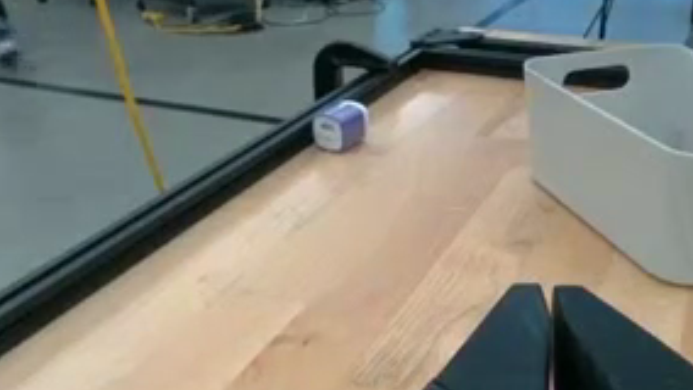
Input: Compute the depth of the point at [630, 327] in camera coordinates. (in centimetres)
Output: 8.7cm
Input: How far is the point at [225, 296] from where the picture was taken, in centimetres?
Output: 44.1cm
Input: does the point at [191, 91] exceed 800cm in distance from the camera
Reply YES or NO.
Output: NO
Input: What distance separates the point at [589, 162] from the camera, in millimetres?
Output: 471mm
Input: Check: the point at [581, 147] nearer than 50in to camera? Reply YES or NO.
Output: YES
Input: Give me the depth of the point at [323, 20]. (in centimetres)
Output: 412.4cm
